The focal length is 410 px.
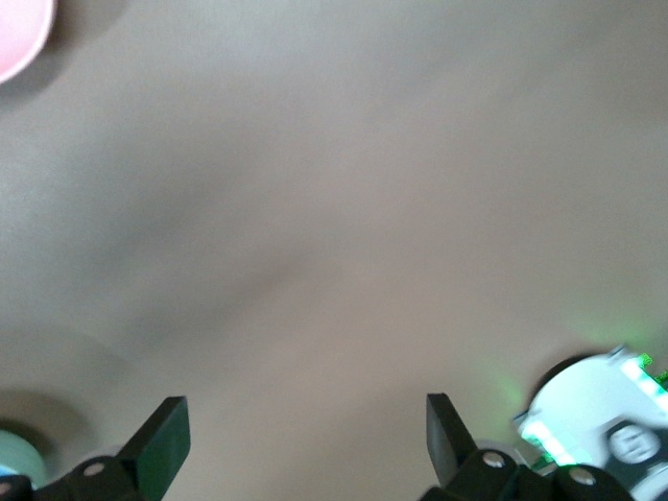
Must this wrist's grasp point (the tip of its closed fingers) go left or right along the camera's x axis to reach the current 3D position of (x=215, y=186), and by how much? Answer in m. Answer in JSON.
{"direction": "left", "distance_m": 0.087}

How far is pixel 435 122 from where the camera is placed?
343 mm

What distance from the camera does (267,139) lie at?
320 mm

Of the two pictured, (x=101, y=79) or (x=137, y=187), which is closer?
(x=101, y=79)

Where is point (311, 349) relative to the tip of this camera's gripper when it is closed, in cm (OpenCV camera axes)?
(-1.6, 4.3, 26.4)

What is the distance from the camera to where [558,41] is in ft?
1.098

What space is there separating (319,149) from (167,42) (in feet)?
0.433

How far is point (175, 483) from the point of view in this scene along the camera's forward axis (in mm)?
472

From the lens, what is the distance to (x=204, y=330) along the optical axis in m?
0.388

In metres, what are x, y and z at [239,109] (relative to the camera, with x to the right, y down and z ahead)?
(-0.073, -0.108, 0.305)

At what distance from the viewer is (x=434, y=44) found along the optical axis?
31.4 centimetres

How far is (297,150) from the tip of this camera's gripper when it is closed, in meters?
0.219

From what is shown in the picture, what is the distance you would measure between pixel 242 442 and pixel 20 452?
211mm

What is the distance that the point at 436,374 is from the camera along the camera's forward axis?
491 millimetres

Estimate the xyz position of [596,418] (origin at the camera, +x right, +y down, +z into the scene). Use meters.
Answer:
(0.321, 0.205, 0.494)

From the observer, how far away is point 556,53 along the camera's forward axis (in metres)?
0.339

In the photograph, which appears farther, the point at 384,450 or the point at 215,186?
the point at 384,450

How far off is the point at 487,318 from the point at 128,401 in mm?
399

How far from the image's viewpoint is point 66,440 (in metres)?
0.411

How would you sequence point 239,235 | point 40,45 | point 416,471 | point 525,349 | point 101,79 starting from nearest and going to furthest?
point 40,45, point 101,79, point 239,235, point 525,349, point 416,471

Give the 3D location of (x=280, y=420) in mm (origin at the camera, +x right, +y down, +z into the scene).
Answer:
(-65, 195, 466)

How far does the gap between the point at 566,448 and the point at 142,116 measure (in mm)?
600

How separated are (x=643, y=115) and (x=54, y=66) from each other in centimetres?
49.9

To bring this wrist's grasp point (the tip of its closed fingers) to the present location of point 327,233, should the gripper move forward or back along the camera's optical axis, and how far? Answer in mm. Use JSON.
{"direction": "forward", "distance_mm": 206}

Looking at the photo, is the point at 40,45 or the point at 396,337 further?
the point at 396,337

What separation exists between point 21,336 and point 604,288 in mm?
621

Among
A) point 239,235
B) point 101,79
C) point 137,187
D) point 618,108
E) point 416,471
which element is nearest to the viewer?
point 101,79
